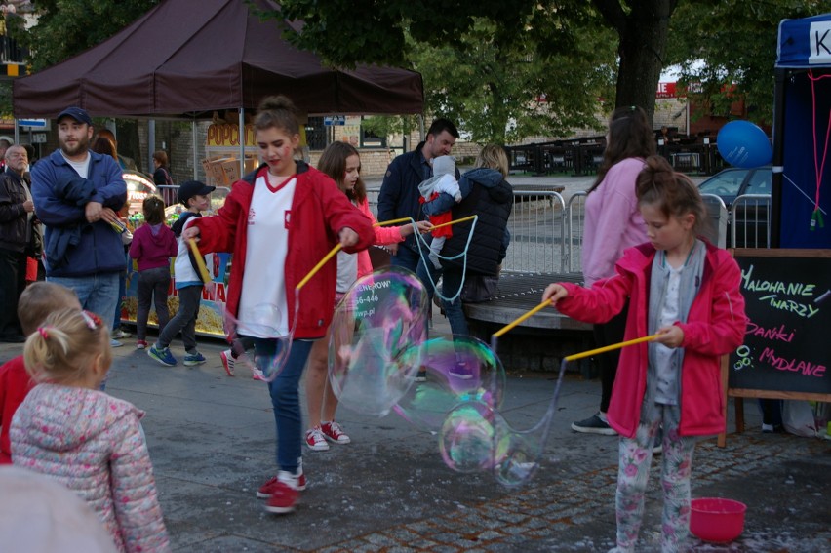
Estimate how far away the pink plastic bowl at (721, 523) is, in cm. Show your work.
Edges: (689, 520), (745, 520)
True size ≈ 24.0 cm
Apparent size = 745 - 689 = 56 px
Focal length ≈ 1090 px
Depth = focal length · true size / apparent size = 1090 · 24.0 / 56 = 467.1 cm
